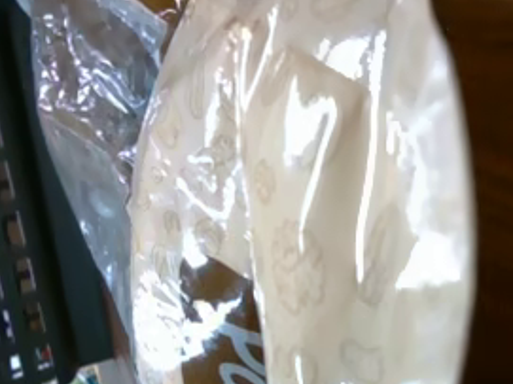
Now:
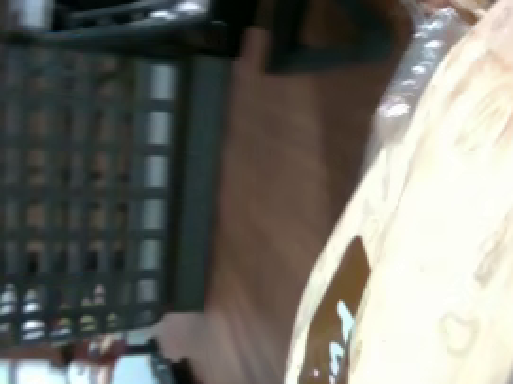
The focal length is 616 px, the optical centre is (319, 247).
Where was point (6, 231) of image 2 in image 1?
out of view
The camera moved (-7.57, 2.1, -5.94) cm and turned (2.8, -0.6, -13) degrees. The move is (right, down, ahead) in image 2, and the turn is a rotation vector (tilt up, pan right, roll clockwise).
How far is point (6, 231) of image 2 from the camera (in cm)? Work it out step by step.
In image 1: out of view, so can't triangulate
Depth by eye ~ 45.7 cm
